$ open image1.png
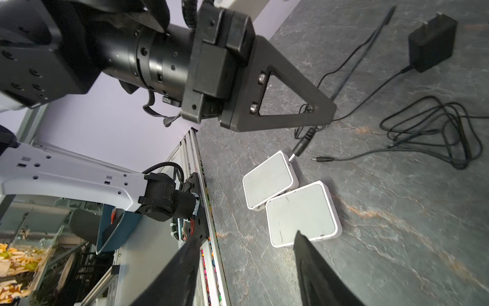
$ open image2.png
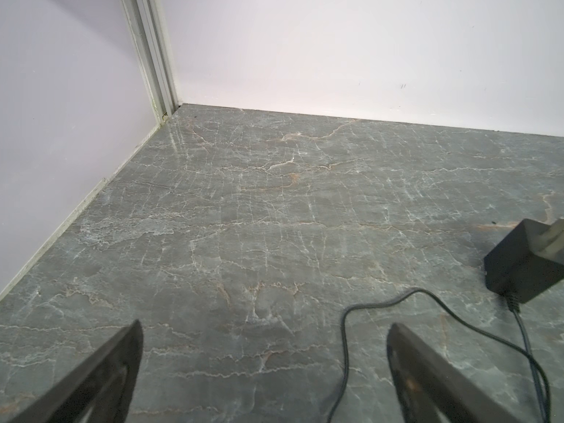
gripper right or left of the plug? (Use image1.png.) left
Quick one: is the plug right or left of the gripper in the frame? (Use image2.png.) right
